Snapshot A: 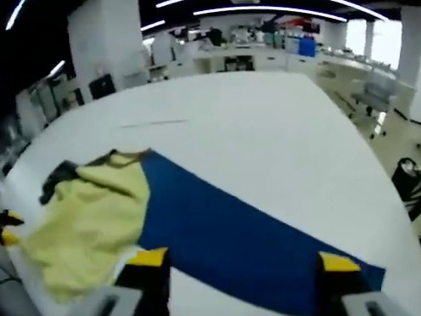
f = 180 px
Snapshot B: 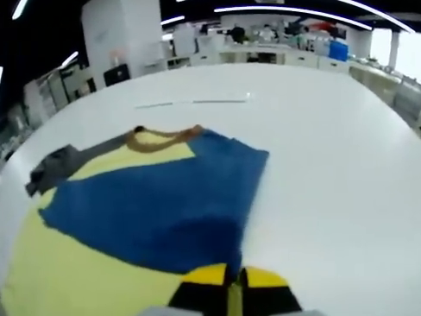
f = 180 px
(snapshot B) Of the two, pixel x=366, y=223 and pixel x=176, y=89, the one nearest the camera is pixel x=366, y=223.
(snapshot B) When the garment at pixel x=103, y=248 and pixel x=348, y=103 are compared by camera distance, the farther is pixel x=348, y=103.
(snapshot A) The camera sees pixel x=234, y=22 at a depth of 4.527 m.
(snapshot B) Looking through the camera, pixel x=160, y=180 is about 0.190 m away.
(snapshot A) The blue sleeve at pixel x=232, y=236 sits 0.198 m from the camera.
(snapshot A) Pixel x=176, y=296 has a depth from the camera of 0.152 m.
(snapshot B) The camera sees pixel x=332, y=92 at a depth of 0.406 m.
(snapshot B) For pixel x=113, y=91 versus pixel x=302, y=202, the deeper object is pixel x=113, y=91.
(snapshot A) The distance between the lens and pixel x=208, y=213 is 0.233 m.
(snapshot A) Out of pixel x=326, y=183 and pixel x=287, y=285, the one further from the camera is pixel x=326, y=183.
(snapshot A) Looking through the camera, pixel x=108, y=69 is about 2.198 m away.
